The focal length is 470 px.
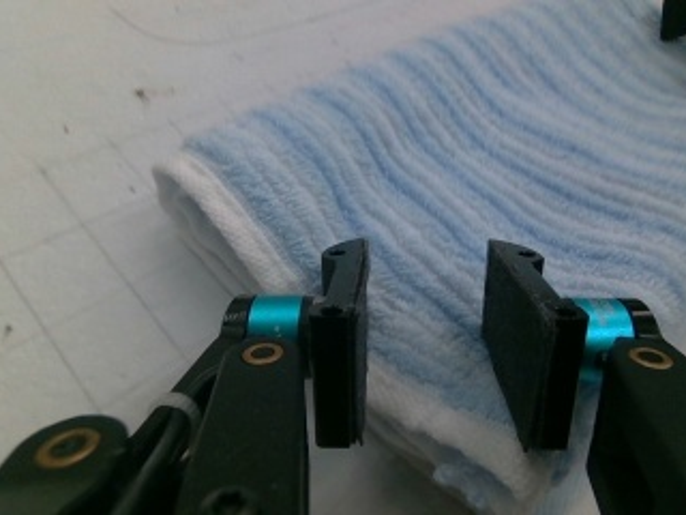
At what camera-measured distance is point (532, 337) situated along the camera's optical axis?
0.246 ft

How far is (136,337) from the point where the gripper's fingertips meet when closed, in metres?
0.07

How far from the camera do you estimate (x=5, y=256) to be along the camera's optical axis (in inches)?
4.73

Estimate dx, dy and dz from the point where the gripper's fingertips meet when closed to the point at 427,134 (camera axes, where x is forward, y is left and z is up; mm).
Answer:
(53, -11, 46)

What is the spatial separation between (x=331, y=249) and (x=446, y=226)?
52 millimetres

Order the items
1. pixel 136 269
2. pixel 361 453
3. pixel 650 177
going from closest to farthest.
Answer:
pixel 361 453, pixel 136 269, pixel 650 177

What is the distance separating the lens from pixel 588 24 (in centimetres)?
21.4

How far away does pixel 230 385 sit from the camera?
0.205 feet

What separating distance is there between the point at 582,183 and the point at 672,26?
13.4 centimetres

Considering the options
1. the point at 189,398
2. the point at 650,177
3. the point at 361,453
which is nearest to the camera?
the point at 189,398

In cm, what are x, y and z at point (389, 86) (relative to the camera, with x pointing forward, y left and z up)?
(16.2, -1.6, 6.0)

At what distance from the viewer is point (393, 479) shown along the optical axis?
0.330 ft

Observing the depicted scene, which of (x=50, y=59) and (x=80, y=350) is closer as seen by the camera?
(x=80, y=350)

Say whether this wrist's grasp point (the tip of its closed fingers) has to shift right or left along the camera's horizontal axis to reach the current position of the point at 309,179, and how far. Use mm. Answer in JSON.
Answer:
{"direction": "left", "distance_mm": 27}

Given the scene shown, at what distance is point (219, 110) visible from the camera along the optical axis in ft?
0.54

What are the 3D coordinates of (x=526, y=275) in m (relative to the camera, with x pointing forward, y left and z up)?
(0.083, -0.034, -0.003)

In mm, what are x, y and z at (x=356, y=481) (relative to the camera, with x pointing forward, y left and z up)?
(101, -3, -49)

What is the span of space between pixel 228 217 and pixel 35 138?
0.09 meters

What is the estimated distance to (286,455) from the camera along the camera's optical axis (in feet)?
0.17

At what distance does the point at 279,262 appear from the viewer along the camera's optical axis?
0.318 feet

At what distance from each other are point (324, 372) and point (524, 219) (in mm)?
101

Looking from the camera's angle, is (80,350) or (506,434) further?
(80,350)

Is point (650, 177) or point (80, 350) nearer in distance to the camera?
point (80, 350)

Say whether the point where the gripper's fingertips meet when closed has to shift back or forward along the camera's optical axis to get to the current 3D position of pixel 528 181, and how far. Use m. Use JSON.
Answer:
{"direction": "forward", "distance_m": 0.051}

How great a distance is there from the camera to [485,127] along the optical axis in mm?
173

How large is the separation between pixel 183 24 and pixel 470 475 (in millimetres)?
194

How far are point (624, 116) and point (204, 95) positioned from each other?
17.0 cm
